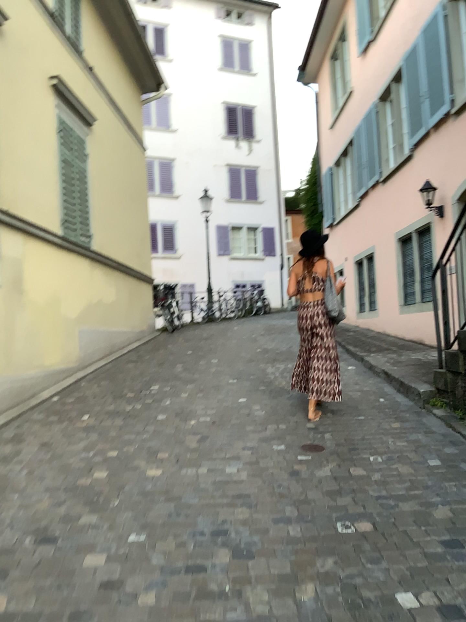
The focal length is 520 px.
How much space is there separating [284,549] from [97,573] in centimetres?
87

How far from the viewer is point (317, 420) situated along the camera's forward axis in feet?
14.5

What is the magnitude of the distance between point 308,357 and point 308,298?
531 millimetres

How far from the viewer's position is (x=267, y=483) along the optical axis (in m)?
3.23

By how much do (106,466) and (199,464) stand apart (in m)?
0.63

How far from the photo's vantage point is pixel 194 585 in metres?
2.23

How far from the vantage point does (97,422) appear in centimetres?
448

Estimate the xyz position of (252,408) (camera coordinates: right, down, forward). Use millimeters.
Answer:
(191, 972, 4867)

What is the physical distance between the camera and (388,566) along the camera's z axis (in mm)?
2354

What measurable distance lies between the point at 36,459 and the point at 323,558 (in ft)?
7.33

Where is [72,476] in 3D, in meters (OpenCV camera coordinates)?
(-1.04, 1.12, 3.39)

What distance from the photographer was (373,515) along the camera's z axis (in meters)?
2.81

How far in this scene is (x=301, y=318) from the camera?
4.77m

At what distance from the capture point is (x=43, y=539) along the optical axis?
2.61 m

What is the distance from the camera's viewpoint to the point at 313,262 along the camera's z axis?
4684 millimetres

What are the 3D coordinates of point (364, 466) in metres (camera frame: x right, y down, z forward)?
(0.88, 1.08, 3.45)

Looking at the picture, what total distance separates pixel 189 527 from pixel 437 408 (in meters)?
2.79
